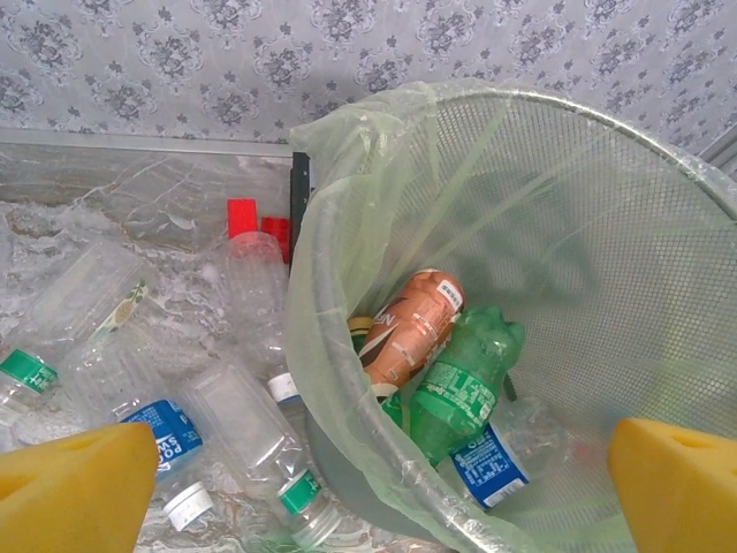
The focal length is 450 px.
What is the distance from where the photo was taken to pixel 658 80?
604mm

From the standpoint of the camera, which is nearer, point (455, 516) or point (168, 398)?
point (455, 516)

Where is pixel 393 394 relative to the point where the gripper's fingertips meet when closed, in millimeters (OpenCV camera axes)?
(14, 61, 278)

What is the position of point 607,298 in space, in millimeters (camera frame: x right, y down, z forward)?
(178, 17, 343)

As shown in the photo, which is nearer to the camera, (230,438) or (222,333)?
(230,438)

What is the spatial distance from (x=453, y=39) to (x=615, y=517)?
481mm

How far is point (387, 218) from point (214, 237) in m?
0.288

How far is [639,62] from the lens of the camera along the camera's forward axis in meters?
0.574

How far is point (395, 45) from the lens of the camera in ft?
1.652

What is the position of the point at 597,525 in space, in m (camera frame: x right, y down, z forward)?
(0.138, 0.154, 0.276)

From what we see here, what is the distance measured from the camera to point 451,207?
34.3 centimetres

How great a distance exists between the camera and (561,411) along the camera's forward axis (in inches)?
15.19

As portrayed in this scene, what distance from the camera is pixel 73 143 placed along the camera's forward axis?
1.671ft

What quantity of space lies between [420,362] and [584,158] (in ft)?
0.636

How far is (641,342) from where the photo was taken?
32.3 centimetres

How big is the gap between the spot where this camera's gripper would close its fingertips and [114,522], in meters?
0.050

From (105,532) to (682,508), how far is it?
9.7 cm

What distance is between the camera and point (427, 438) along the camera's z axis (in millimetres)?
357

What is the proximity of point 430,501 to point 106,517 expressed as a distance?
99 millimetres

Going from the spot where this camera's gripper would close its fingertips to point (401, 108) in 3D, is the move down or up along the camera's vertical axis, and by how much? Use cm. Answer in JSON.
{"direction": "up", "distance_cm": 11.9}

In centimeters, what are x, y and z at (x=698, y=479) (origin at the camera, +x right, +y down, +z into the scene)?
(4.9, 3.1, 6.8)

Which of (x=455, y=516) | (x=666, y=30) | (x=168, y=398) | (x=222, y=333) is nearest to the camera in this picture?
(x=455, y=516)

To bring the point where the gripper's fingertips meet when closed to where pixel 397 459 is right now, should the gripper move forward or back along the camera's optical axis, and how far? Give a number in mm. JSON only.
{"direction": "forward", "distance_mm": 56}

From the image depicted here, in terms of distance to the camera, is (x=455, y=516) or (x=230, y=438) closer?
(x=455, y=516)

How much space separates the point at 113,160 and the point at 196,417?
0.331m

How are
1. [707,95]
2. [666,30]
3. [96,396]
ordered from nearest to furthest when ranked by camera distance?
[96,396], [666,30], [707,95]

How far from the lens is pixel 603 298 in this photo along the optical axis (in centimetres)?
34.5
